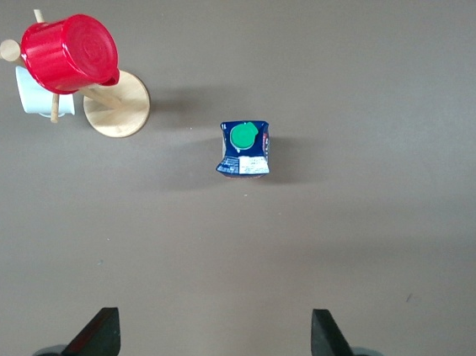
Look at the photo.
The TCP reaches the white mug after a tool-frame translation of 0.266 m to the left, 0.184 m up and 0.298 m forward.
